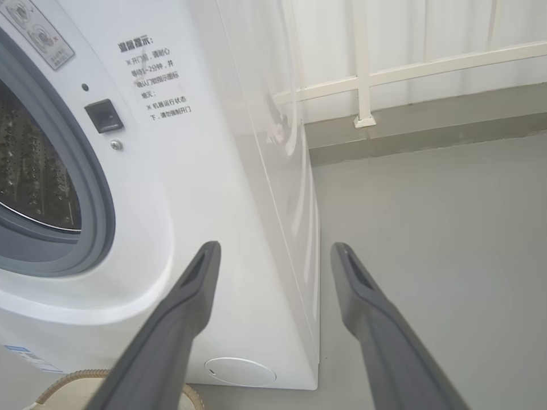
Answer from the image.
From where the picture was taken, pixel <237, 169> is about 8 in away.
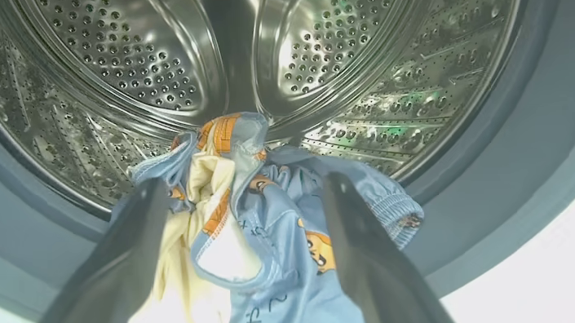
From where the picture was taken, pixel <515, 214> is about 9 in away.
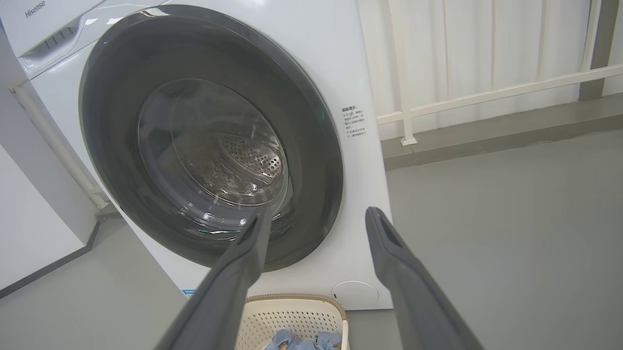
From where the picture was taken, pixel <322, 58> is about 13 in away.
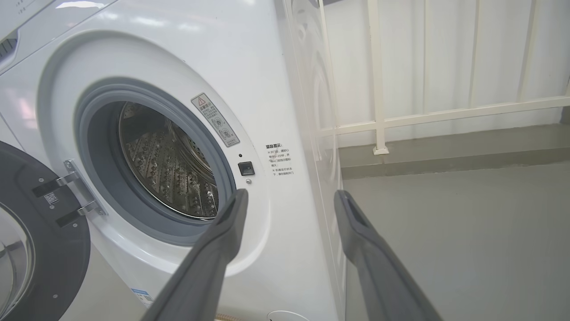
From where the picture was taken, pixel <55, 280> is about 17 in away.
